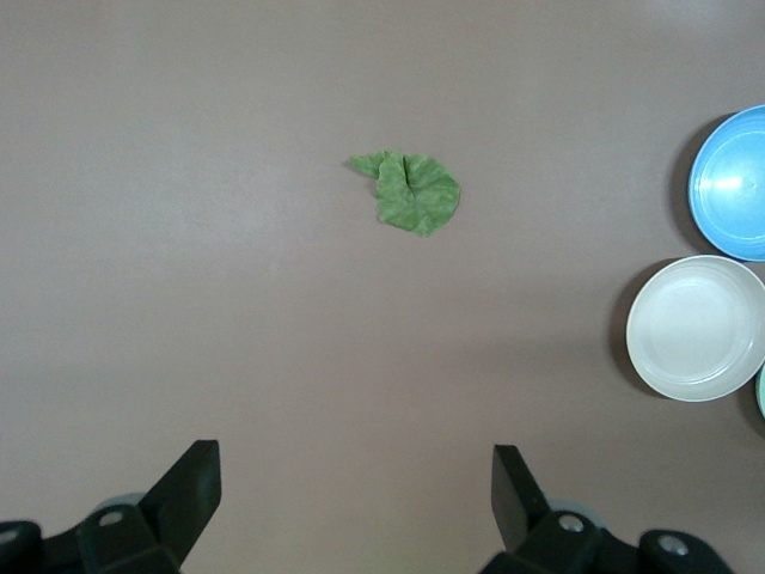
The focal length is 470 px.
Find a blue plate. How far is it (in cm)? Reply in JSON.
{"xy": [726, 185], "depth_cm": 60.3}
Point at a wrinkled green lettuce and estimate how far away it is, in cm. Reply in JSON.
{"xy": [418, 196], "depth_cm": 61.2}
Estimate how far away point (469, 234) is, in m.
0.62
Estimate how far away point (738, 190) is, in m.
0.60
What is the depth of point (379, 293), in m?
0.63
